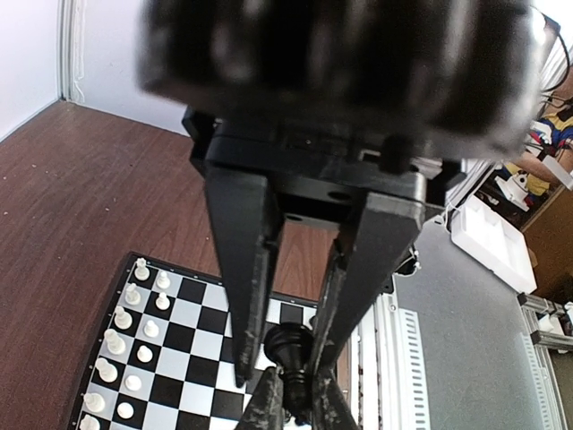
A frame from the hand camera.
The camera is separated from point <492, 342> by 19 inches.
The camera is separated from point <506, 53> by 1 inch.
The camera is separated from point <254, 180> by 3 inches.
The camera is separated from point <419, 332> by 17 inches.
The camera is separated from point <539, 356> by 19 inches.
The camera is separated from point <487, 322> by 20 inches.
